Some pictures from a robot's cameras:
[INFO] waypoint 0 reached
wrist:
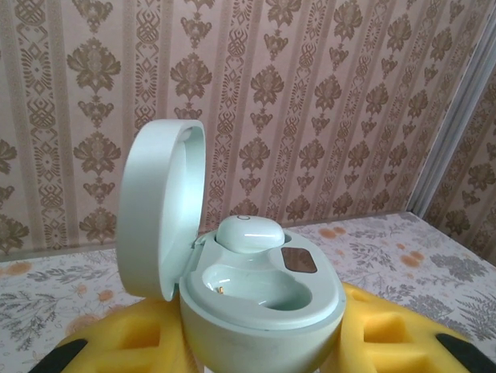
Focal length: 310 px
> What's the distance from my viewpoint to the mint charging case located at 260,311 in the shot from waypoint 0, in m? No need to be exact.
I'd estimate 0.06 m.
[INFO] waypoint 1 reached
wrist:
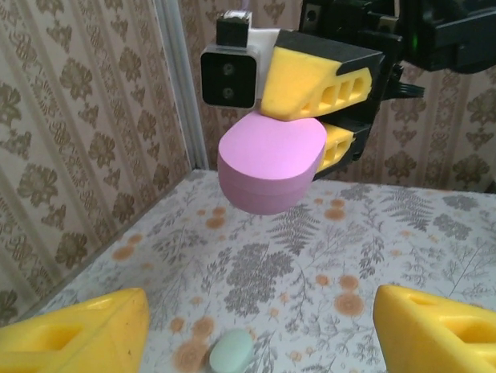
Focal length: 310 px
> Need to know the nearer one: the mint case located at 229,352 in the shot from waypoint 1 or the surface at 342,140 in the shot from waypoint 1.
The nearer one is the surface at 342,140 in the shot from waypoint 1.
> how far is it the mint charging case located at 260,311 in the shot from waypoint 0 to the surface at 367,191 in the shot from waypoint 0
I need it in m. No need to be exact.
Straight line: 0.83 m.
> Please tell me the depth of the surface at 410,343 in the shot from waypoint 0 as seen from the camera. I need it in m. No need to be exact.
0.06 m.
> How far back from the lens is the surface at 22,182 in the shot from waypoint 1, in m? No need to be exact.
It's 0.49 m away.
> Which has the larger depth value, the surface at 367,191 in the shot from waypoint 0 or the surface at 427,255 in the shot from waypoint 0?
The surface at 367,191 in the shot from waypoint 0 is the farther one.
